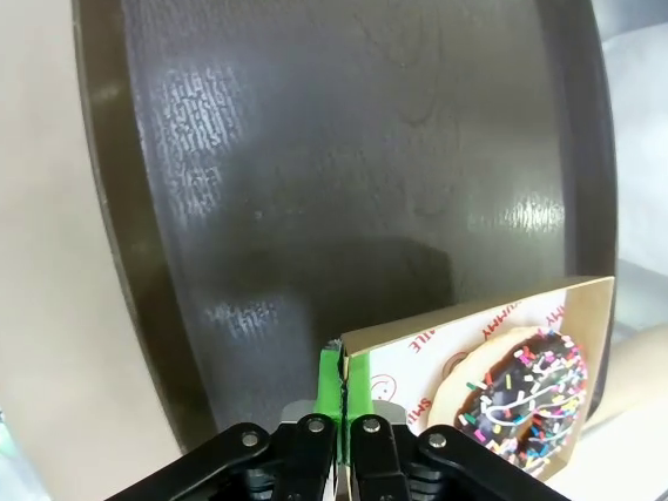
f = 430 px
Please verify whether the lens is less than 300 mm from the cardboard box at 418,364. Format: JSON
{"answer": true}
Let me know the depth of the point at 25,293. Answer in mm. Format: JSON
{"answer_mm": 363}
What is the depth value of the point at 11,35 (mm)? Format: JSON
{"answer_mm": 303}
From this vantage point, how far off is the point at 143,395 (mm)? Format: JSON
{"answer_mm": 421}
